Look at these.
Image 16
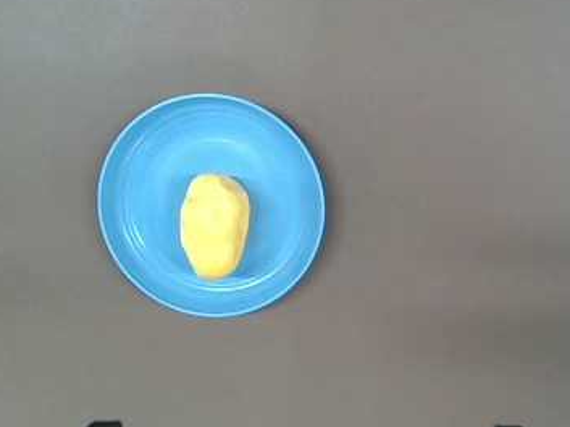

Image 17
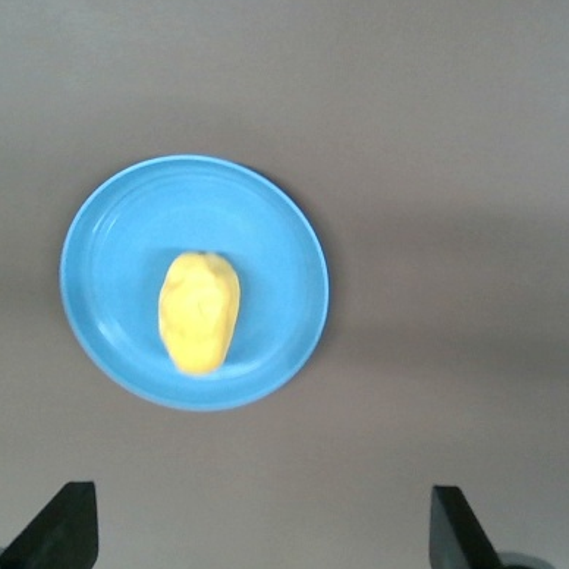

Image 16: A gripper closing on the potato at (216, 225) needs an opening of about 5.7 cm.
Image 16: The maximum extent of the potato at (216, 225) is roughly 8.8 cm.
